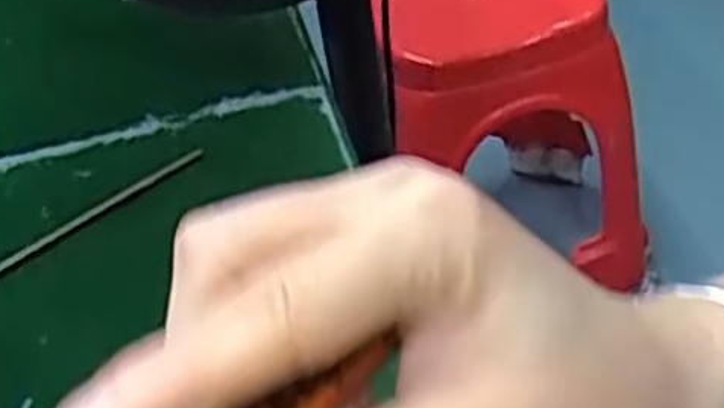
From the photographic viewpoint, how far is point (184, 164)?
0.58 m

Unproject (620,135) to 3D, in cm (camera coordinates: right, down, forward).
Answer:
(32.2, -8.5, 136.9)

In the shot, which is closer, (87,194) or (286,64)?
(87,194)

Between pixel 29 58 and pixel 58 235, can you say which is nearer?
pixel 58 235

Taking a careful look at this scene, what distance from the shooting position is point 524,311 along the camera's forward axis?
0.21 m

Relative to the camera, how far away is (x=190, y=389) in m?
0.18

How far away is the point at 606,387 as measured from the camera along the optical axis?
0.711 feet

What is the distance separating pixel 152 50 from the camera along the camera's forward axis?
26.58 inches

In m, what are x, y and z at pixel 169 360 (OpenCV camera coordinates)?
(-0.033, 0.026, 0.188)

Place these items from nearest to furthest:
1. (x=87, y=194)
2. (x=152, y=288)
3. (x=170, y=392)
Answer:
1. (x=170, y=392)
2. (x=152, y=288)
3. (x=87, y=194)

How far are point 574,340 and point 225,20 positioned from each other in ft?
1.49

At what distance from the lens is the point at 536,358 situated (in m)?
0.21

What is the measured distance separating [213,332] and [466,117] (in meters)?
1.09

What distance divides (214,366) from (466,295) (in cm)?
5.0

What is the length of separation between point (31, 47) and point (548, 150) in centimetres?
103.3

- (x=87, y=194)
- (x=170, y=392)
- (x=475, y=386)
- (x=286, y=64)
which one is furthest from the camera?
(x=286, y=64)

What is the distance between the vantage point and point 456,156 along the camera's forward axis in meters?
1.33

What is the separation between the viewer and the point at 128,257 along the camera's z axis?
0.53 metres

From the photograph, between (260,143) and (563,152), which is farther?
(563,152)

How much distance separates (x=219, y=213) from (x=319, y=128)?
0.38 meters

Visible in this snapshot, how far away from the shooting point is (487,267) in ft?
0.69

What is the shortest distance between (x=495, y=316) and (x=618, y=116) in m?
1.17

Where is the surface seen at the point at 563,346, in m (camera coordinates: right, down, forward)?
(0.039, 0.028, 0.214)
